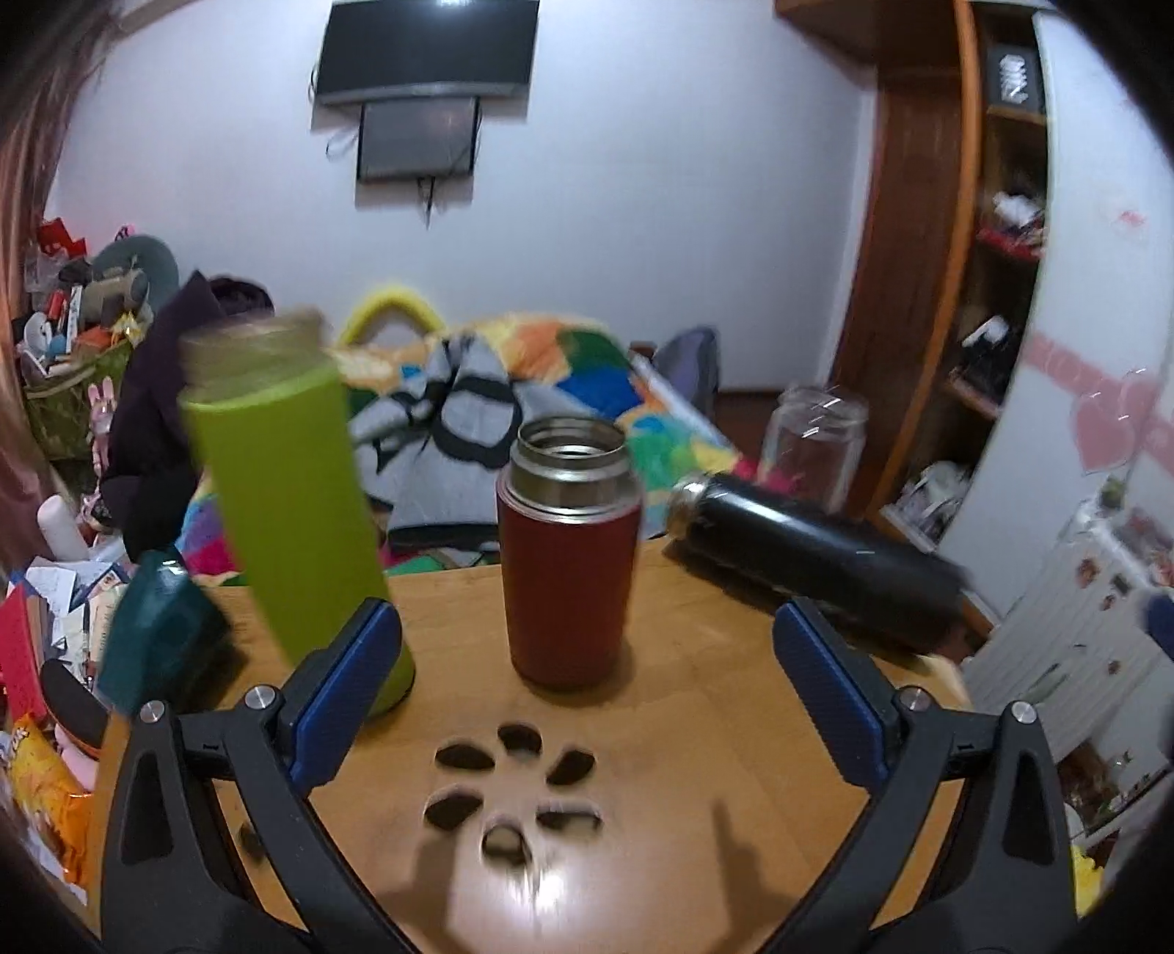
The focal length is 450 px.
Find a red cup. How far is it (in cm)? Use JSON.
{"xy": [567, 555], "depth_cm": 16.9}
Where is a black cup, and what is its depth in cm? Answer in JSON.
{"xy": [815, 562], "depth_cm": 24.7}
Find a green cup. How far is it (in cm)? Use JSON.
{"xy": [287, 499], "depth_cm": 12.5}
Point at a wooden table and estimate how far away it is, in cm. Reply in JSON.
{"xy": [698, 734], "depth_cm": 19.0}
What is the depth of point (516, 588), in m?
0.19
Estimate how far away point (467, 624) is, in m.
0.25
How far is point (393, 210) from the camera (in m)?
1.28
